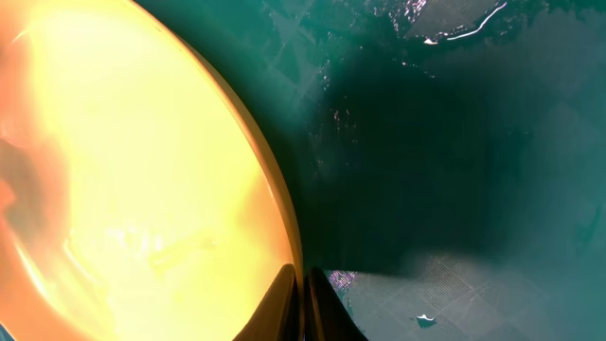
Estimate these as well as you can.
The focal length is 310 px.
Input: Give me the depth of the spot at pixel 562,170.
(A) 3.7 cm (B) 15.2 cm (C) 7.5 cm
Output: (C)
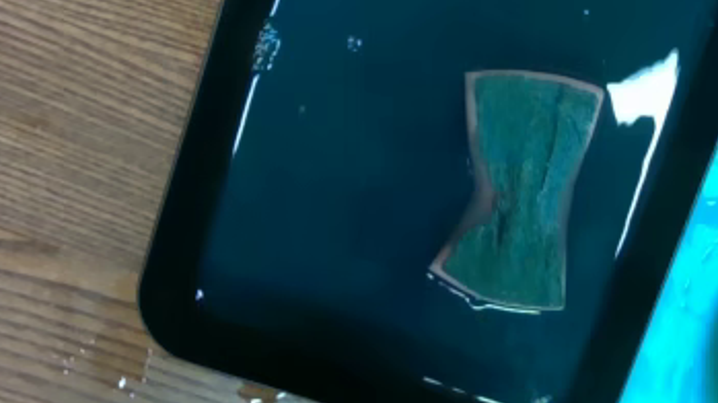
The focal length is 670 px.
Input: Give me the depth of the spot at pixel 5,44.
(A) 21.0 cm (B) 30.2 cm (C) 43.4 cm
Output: (B)
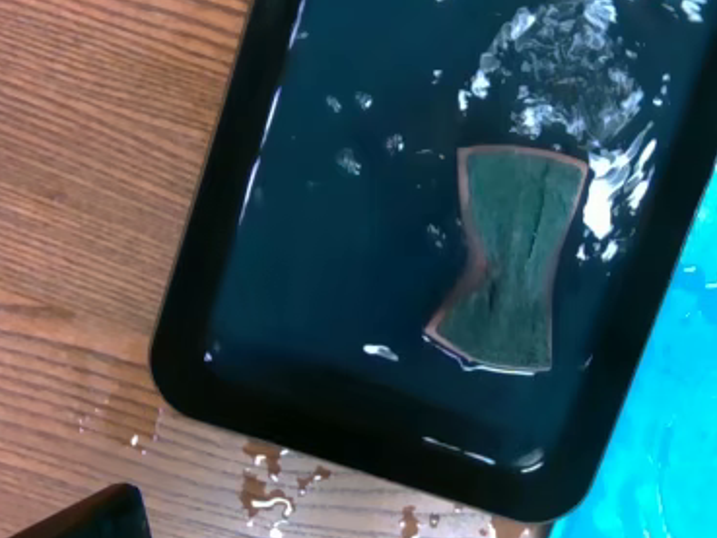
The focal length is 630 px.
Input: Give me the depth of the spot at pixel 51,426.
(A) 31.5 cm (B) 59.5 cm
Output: (A)
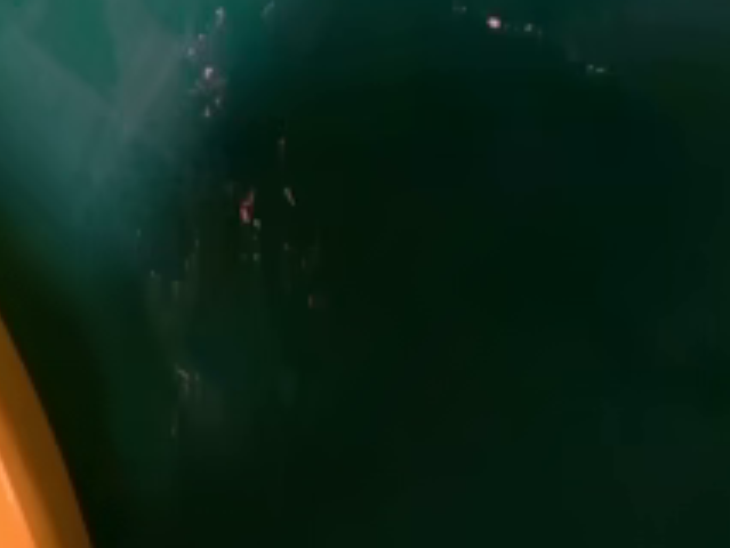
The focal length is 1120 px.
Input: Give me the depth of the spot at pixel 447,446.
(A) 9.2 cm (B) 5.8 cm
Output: (A)
